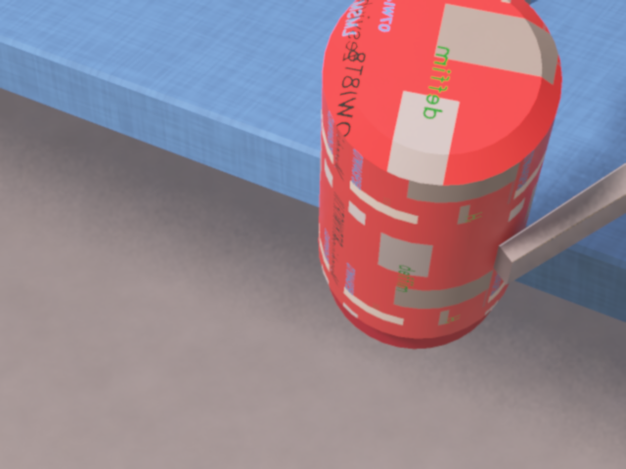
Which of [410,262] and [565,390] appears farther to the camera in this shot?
[565,390]

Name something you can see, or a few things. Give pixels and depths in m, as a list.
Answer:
- jar (429, 158): 0.534 m

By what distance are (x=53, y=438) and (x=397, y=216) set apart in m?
1.12

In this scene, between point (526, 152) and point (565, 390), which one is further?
point (565, 390)

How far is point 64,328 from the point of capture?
1.75 meters

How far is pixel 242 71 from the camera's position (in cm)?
86.4

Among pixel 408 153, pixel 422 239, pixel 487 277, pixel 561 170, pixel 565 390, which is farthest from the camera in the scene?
pixel 565 390

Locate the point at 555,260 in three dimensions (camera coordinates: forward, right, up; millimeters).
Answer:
(784, 91, -10)

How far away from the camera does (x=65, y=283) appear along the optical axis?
1.79m

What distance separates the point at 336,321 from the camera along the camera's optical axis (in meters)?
1.74

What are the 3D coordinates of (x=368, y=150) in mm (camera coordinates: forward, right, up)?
(539, 14, 22)

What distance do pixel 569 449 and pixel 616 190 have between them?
104.4 centimetres

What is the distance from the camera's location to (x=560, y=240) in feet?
1.98

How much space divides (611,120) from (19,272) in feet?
3.43

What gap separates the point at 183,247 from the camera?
1.82 m

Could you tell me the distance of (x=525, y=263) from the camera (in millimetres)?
601

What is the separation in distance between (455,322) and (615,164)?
19.0cm

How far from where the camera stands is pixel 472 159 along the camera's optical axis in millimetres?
535
